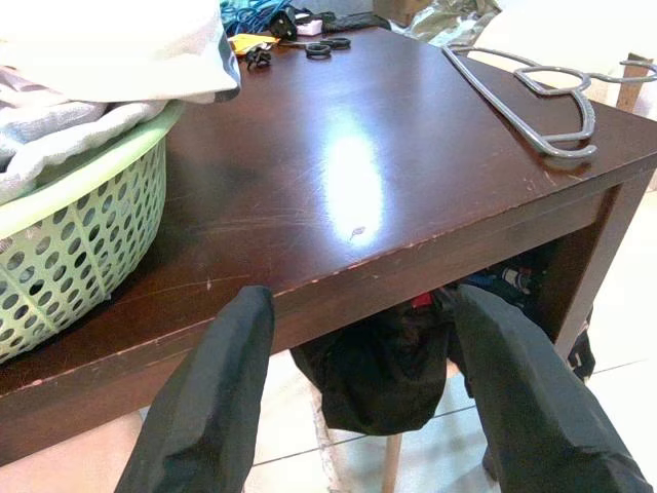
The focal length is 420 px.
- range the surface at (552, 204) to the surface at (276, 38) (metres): 0.60
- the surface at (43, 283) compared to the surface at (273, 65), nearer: surface at (43, 283)
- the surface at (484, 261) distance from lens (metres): 0.32
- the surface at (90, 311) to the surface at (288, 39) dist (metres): 0.63
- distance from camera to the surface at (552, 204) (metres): 0.30
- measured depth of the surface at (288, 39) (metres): 0.72
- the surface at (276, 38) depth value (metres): 0.72
